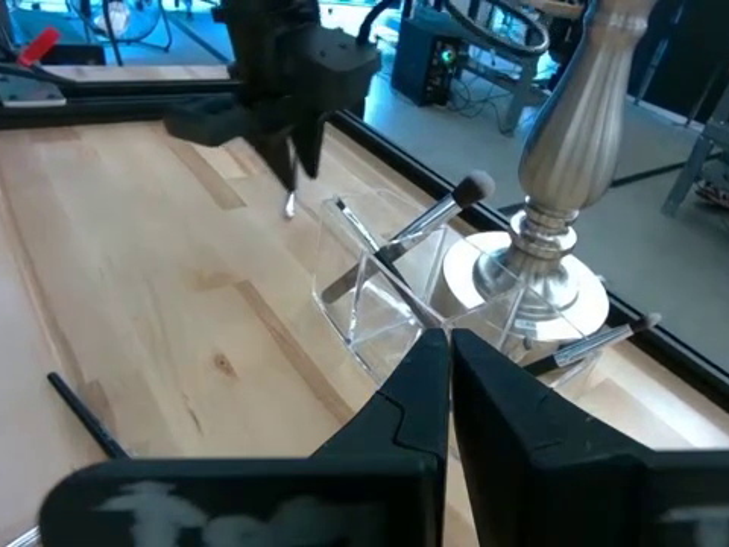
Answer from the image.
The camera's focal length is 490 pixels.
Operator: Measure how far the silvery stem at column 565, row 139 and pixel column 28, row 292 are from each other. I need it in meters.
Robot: The straight-line distance between the silvery stem at column 565, row 139 and pixel column 28, row 292 is 0.348 meters.
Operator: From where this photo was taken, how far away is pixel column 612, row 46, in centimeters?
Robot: In camera coordinates, pixel column 612, row 46 has a depth of 25.0 centimeters.
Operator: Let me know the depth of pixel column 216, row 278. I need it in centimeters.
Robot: Measured from the camera, pixel column 216, row 278 is 37.0 centimeters away.
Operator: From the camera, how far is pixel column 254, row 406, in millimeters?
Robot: The z-distance from the camera to pixel column 254, row 406 is 288 millimeters.
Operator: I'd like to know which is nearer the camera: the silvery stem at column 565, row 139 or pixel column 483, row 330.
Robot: Of the silvery stem at column 565, row 139 and pixel column 483, row 330, the camera is closer to the silvery stem at column 565, row 139.
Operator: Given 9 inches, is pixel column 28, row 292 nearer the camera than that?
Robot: no
